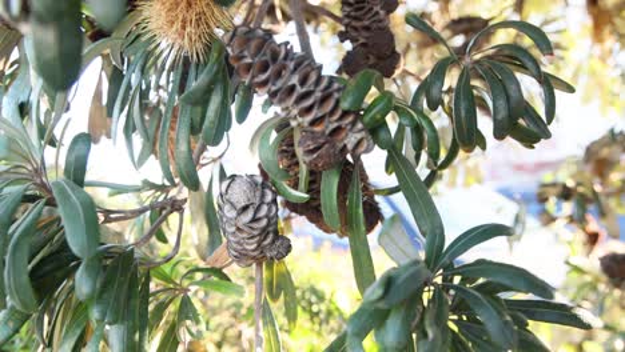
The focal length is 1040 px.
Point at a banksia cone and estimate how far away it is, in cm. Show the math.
Location: (299, 96)
Opposite edges: (235, 28), (357, 156)
Apparent span = √((357 − 235)² + (156 − 28)²) = 177 px
Actual span ≈ 12.7 cm
Distance from the camera = focal length × actual span / apparent span = 1040 × 12.7 / 177 = 74.6 cm
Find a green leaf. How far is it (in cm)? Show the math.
Location: (358, 235)
Opposite edges: (355, 166), (363, 291)
Apparent span = √((363 − 355)² + (291 − 166)²) = 125 px
Actual span ≈ 9.4 cm
Distance from the camera = focal length × actual span / apparent span = 1040 × 9.4 / 125 = 78.2 cm
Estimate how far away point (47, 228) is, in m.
0.779
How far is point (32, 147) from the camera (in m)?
0.781
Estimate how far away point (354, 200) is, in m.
0.781
